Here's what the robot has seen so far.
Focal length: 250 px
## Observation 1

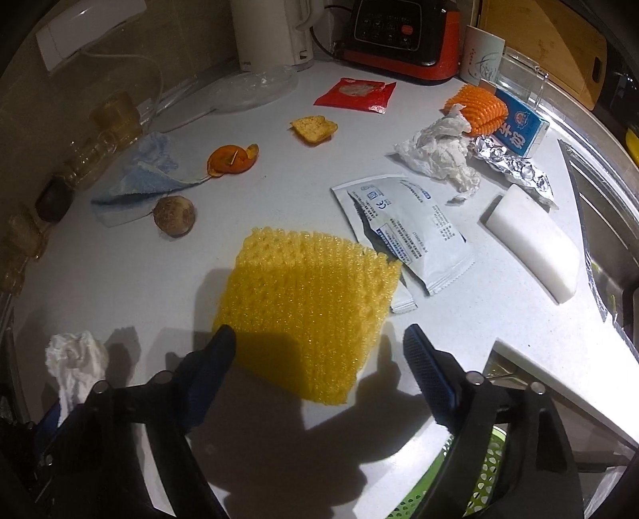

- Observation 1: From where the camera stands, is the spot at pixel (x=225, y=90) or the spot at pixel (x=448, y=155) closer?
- The spot at pixel (x=448, y=155).
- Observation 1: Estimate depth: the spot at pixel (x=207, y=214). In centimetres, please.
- 18.9 cm.
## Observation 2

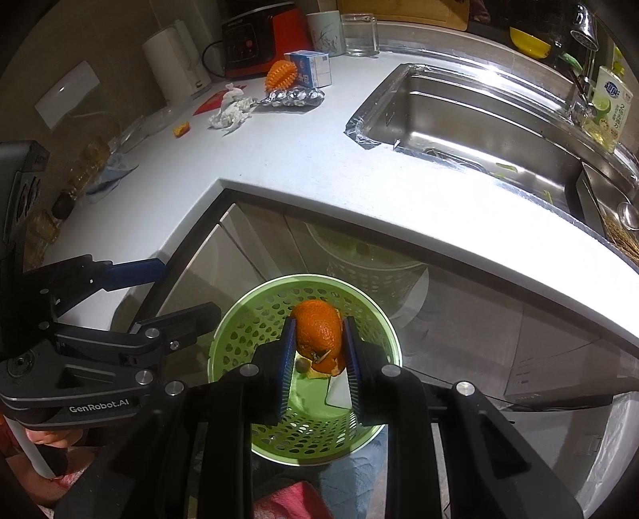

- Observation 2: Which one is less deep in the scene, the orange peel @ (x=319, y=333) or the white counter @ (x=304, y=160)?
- The orange peel.
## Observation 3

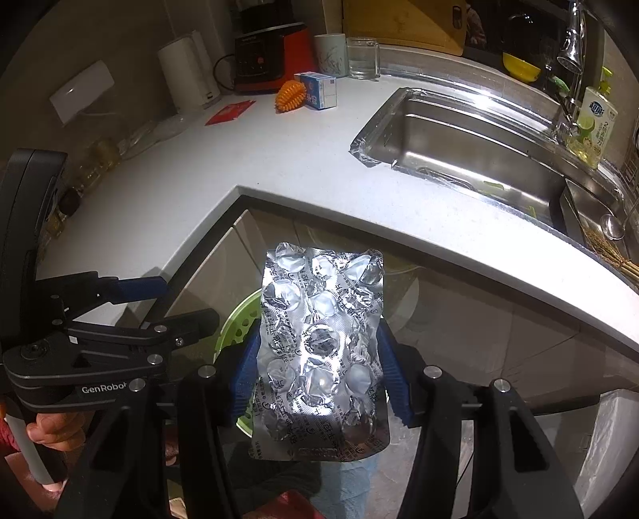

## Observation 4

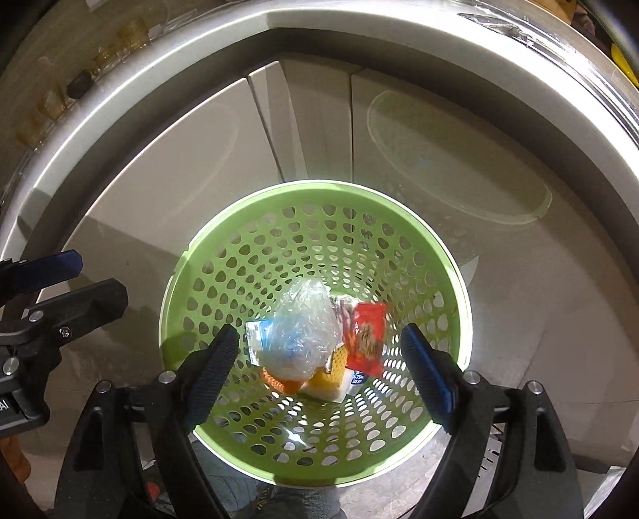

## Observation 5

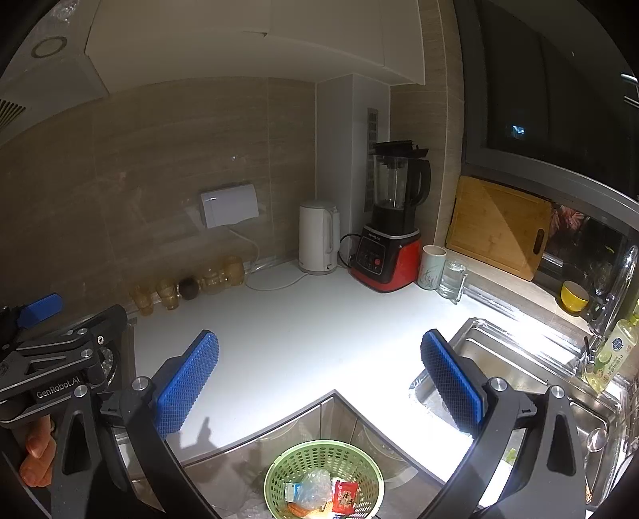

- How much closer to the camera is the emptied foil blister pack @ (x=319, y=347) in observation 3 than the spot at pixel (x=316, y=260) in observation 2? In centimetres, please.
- 26.3 cm.
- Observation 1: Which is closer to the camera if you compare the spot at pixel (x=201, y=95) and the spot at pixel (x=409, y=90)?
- The spot at pixel (x=409, y=90).
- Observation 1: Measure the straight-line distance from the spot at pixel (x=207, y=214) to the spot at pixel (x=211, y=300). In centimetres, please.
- 7.7 cm.
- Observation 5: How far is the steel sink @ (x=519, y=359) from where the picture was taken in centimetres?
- 52.3 cm.
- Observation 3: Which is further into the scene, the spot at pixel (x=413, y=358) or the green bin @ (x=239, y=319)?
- The green bin @ (x=239, y=319).
